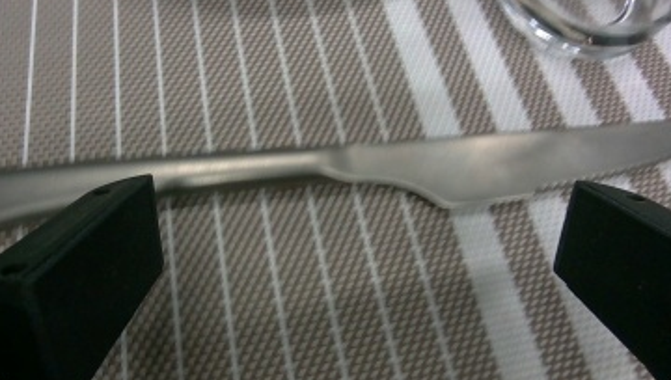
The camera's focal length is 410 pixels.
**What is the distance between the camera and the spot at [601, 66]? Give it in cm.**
The depth is 14 cm.

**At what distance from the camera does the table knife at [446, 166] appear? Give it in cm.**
Depth: 11 cm.

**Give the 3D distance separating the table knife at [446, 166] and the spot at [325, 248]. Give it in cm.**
4 cm or so.

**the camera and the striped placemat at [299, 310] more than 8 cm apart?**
yes

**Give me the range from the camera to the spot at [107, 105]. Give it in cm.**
Looks like 12 cm.

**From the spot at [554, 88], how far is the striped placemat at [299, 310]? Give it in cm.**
Best guess: 11 cm.

